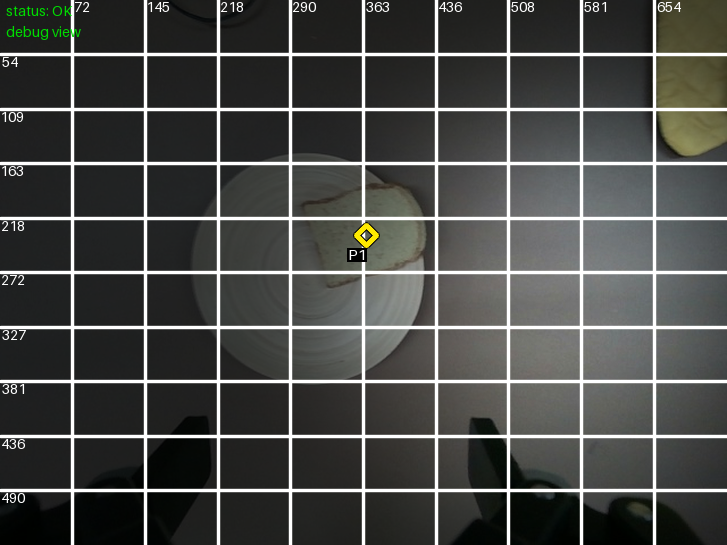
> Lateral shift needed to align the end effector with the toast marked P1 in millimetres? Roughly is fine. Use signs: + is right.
9
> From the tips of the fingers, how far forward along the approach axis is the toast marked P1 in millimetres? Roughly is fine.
394
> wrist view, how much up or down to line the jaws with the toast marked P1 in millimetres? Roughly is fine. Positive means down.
-80
